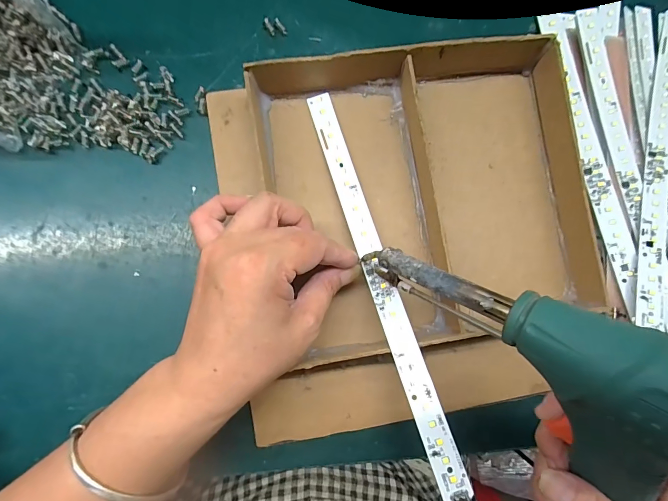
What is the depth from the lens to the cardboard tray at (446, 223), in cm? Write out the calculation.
Opposite edges: (262, 181), (572, 123)
Real size across the line of sight ≈ 22.4 cm
Size in pixels = √((572 − 262)² + (181 − 123)²) = 315 px
Focal length ≈ 360 px
Depth = focal length × real size ÷ size in pixels = 360 × 22.4 ÷ 315 = 25.6 cm
